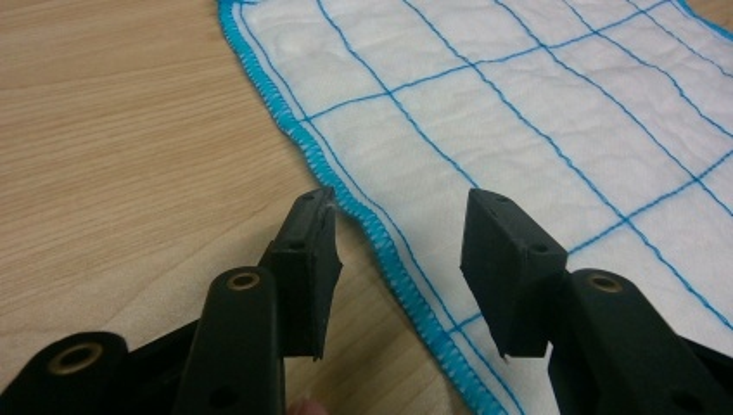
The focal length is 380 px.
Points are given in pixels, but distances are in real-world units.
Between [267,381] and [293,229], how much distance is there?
36 millimetres

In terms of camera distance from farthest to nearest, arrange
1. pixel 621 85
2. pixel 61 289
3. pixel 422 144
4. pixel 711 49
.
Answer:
pixel 711 49, pixel 621 85, pixel 422 144, pixel 61 289

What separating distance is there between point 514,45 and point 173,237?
18.5 centimetres

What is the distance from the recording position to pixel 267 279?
0.07 metres

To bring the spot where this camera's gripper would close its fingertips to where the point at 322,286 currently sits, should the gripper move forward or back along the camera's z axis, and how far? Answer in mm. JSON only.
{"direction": "back", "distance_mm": 31}

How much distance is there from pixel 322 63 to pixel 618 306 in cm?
14.9

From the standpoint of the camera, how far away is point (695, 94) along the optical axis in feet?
0.64

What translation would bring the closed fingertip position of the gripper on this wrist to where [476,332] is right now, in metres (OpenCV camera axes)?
(0.024, 0.031, 0.003)

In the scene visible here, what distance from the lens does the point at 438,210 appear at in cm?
13.8

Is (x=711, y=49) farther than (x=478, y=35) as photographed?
Yes

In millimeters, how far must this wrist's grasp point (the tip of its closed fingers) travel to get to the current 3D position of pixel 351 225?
22

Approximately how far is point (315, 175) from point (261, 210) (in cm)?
2.3

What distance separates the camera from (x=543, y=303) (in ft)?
0.24

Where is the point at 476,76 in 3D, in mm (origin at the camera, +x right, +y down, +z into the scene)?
(52, -63, 179)

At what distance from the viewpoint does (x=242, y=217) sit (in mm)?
127

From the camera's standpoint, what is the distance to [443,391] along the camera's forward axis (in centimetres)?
10.7

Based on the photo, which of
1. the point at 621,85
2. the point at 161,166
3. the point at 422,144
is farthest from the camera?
the point at 621,85

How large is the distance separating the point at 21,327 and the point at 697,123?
0.28 meters

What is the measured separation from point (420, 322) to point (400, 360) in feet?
0.04

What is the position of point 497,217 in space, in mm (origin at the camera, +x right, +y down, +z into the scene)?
(30, 2, 85)

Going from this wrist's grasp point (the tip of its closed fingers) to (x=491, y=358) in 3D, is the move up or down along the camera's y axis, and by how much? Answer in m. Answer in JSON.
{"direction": "down", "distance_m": 0.038}

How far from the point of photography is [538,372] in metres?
0.11

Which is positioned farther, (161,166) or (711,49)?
(711,49)

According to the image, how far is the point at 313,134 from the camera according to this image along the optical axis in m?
0.15

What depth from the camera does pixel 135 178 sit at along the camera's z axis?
129 mm

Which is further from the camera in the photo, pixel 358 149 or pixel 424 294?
pixel 358 149

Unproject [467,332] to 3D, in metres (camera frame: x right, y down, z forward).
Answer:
(0.031, 0.039, 0.116)
